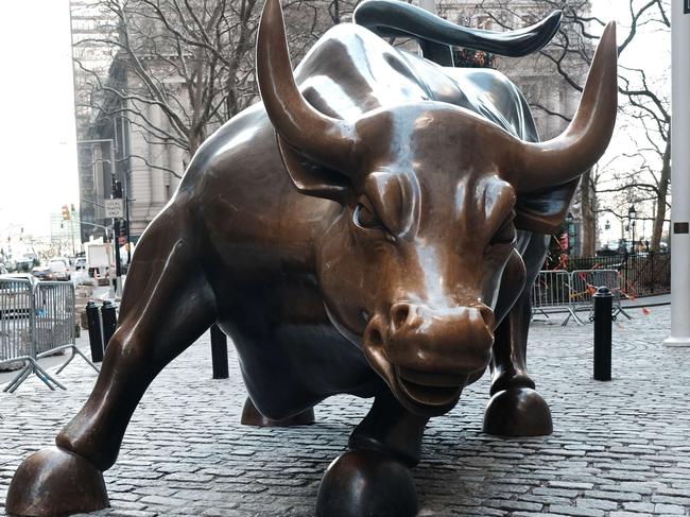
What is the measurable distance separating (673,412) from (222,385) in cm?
433

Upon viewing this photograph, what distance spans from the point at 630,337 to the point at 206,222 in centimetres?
1111

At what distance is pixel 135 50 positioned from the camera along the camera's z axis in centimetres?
2644

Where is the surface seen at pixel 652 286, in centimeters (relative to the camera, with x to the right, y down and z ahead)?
(942, 85, 2738)

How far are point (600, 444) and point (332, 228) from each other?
2874 mm

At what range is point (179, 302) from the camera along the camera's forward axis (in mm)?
4070

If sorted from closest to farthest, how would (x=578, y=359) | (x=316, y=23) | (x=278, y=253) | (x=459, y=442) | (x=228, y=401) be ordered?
(x=278, y=253) < (x=459, y=442) < (x=228, y=401) < (x=578, y=359) < (x=316, y=23)

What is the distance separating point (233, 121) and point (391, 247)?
1.57 m

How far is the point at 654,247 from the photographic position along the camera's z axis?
3303 cm

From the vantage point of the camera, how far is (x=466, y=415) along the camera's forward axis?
658cm

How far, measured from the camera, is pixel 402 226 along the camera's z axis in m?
3.12

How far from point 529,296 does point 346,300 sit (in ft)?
10.2

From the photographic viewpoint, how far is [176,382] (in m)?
9.38

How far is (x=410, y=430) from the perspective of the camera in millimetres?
3869

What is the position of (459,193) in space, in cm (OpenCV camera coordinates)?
(40, -23, 316)

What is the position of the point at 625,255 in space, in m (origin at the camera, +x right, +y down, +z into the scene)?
(8.76, -0.10, 27.84)

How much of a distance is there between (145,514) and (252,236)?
1.35 metres

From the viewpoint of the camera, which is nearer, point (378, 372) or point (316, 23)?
point (378, 372)

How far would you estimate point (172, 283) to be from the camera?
4.05 m

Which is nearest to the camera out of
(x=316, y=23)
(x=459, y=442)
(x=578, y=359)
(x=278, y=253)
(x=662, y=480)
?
(x=278, y=253)

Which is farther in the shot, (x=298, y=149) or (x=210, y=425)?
(x=210, y=425)

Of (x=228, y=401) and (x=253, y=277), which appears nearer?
(x=253, y=277)

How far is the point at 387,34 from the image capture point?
20.5 ft
